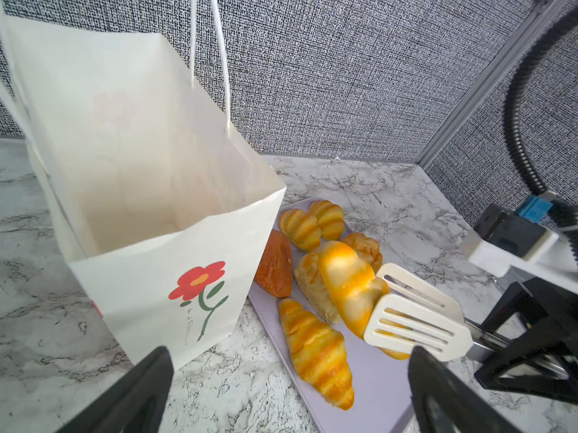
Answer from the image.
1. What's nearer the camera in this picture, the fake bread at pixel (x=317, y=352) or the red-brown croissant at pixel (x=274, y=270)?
That's the fake bread.
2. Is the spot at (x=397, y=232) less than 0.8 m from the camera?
yes
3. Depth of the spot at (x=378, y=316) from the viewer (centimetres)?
21.0 cm.
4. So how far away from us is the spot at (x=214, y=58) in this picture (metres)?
That's 0.479 m.
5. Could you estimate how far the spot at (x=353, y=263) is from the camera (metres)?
Its depth is about 0.229 m.
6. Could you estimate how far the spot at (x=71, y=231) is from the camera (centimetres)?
Roughly 10.6 cm.
